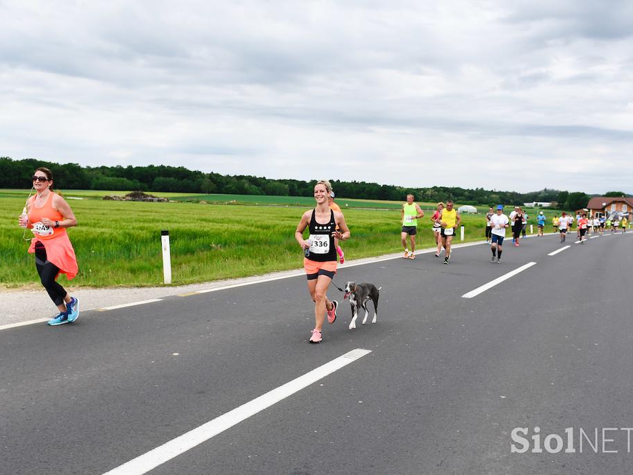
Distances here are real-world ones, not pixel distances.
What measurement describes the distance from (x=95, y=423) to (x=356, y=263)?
1067 centimetres

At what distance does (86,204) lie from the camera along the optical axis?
53512mm

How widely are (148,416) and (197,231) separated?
649 inches

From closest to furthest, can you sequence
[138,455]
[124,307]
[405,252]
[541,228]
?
[138,455] < [124,307] < [405,252] < [541,228]

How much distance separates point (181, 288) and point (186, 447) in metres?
6.10

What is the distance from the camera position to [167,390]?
417cm

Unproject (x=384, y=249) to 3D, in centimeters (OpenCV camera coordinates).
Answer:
(252, 44, 1901)

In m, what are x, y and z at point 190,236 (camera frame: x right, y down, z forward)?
(-4.70, -0.05, 19.03)

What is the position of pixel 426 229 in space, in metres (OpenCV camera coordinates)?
(6.83, -0.47, 31.97)

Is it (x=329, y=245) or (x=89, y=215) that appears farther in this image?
(x=89, y=215)

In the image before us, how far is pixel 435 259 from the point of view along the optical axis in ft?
51.3

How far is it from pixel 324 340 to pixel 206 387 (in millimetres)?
1895

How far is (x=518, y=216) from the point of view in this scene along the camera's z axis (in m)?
22.2

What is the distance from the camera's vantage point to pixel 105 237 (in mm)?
16145

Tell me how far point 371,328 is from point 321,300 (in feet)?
3.64

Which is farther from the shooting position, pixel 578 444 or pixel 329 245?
pixel 329 245

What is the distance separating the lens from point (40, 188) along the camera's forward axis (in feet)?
19.4

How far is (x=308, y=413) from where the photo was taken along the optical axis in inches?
149

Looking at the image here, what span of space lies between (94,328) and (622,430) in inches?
212

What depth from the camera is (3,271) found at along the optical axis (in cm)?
1051

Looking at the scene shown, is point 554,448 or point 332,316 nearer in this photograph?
point 554,448

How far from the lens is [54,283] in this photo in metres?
6.02

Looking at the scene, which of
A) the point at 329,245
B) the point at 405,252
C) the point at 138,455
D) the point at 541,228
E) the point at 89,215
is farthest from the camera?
the point at 541,228
